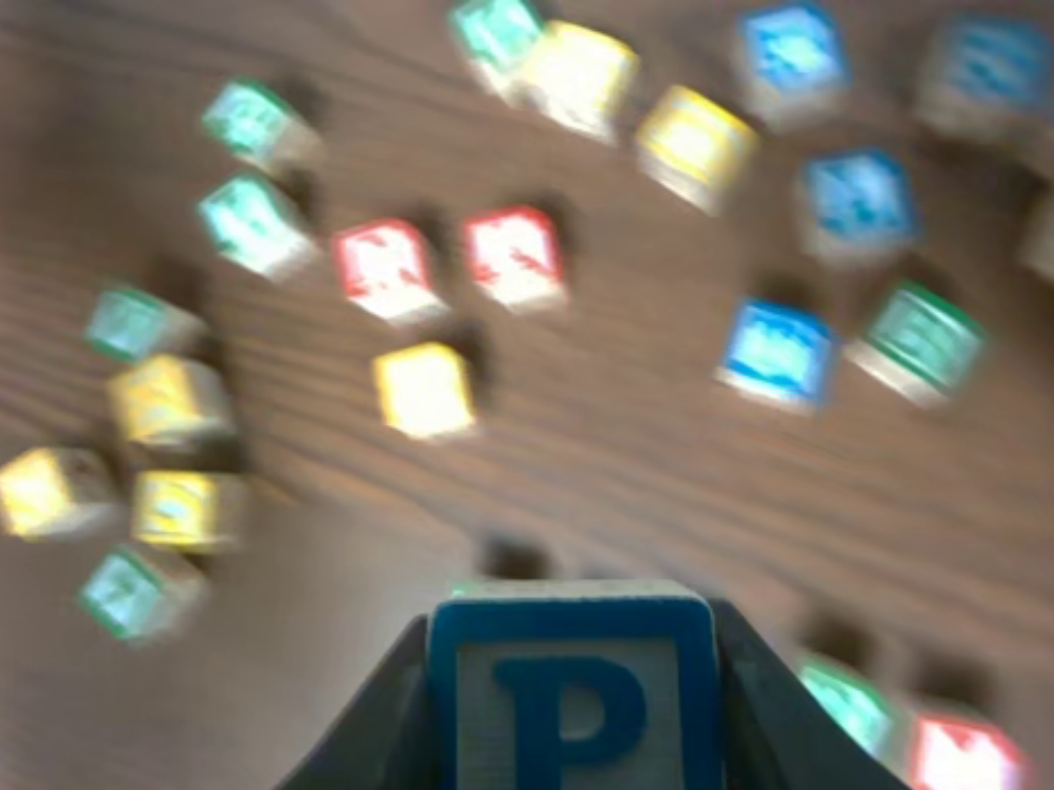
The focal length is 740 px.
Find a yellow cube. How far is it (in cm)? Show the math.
Location: (424, 395)
Edge pixels: (416, 347), (432, 434)
Size in pixels = sqrt((432 - 416)^2 + (434 - 347)^2) = 88 px
Actual size: about 3.6 cm
Distance from the camera = focal length * actual size / size in pixels = 740 * 3.6 / 88 = 30.3 cm
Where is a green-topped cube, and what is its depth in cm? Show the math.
Location: (249, 213)
Edge pixels: (227, 185), (285, 272)
Size in pixels = sqrt((285 - 227)^2 + (272 - 185)^2) = 105 px
Actual size: about 4.5 cm
Distance from the camera = focal length * actual size / size in pixels = 740 * 4.5 / 105 = 31.7 cm
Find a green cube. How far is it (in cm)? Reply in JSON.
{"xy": [842, 691], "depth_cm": 26.5}
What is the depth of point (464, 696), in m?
0.079
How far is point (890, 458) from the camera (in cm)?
30.0
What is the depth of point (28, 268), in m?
0.372
